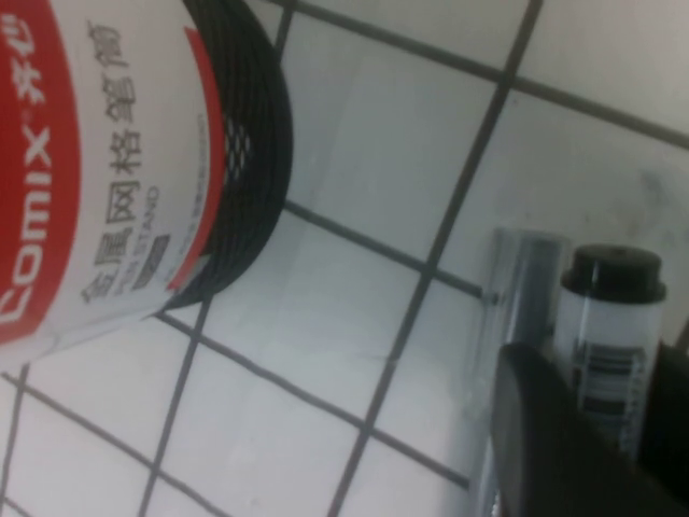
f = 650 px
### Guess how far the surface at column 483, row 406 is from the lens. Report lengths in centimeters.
14.3cm

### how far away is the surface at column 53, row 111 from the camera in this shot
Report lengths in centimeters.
8.7cm

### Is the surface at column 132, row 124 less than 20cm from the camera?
Yes

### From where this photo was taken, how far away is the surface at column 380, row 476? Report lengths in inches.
6.1in

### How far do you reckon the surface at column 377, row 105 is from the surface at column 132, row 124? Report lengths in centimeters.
5.9cm

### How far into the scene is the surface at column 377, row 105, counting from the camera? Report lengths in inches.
5.6in

